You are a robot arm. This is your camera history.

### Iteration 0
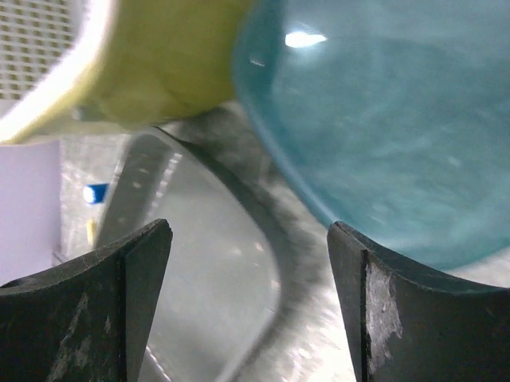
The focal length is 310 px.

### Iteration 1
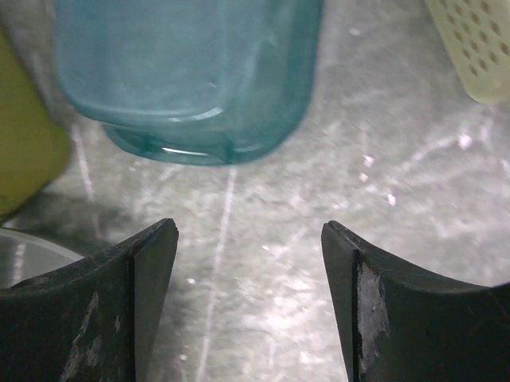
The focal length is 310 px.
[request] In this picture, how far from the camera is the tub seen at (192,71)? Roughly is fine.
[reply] About 33 cm.
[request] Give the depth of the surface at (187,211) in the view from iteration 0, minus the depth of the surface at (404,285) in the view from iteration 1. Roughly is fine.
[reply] 33 cm.
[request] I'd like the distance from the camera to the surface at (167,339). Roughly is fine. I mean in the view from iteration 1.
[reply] About 37 cm.
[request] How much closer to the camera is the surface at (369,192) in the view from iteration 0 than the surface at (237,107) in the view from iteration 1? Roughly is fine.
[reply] 6 cm.
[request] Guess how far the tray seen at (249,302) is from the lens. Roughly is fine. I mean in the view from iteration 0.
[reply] About 35 cm.
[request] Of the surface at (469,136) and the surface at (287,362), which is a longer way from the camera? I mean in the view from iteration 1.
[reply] The surface at (287,362).
